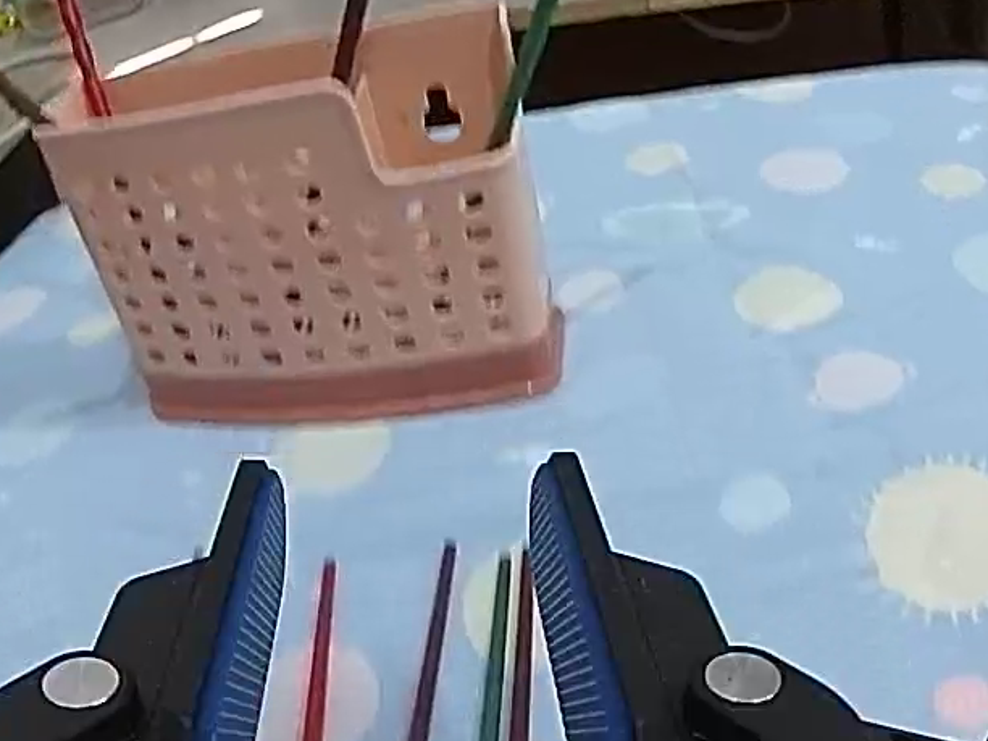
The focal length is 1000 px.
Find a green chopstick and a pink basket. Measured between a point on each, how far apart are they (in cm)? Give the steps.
Green chopstick: at (493, 686), depth ~ 28.3 cm
Pink basket: at (304, 249), depth ~ 37.3 cm
Gap across the image ~ 14.8 cm
Depth gap = 37.3 - 28.3 = 9.0 cm
Total distance = sqrt(gap across the image**2 + depth gap**2) = sqrt(14.8**2 + 9.0**2) = 17.3 cm
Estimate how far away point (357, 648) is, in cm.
30.8
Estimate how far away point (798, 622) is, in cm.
27.4
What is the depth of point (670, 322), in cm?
41.5
